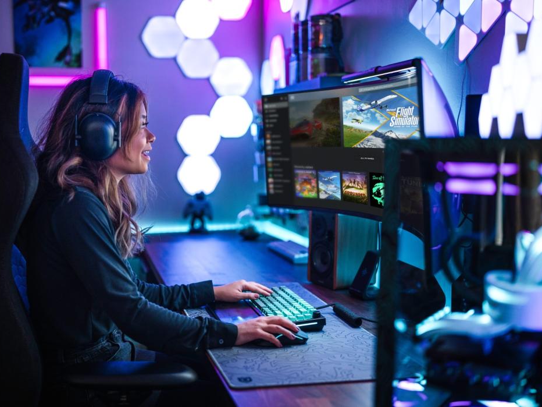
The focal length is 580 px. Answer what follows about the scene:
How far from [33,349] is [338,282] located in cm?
83

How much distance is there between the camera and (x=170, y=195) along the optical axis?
2.85 m

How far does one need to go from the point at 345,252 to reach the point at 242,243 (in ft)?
3.03

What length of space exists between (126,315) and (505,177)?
76 cm

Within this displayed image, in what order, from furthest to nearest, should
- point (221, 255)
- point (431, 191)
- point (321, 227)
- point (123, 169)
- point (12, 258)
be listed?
point (221, 255), point (321, 227), point (123, 169), point (12, 258), point (431, 191)

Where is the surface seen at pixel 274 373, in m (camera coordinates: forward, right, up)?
(0.97, 0.01, -0.28)

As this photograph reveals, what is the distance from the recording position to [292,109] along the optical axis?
5.86 feet

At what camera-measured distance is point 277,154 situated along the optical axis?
73.4 inches

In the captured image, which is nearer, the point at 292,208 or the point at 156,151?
the point at 292,208

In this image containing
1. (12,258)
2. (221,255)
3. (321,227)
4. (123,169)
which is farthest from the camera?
(221,255)

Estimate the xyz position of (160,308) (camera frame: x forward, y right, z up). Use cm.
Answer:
(114, -22, -21)

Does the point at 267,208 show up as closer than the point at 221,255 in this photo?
No

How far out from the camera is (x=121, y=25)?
273 cm

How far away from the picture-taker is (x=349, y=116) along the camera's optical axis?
1.58 m

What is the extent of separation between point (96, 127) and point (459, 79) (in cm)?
83

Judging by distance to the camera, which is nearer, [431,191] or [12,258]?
[431,191]

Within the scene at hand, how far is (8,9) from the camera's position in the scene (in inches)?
101

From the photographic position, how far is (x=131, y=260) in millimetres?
2717

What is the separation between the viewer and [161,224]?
9.36ft

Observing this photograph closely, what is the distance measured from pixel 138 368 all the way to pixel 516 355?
65 centimetres

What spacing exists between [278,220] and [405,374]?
2.08 m

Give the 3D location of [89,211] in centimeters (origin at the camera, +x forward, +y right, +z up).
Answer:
(114, -36, -2)

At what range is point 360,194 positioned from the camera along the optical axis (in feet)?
5.08
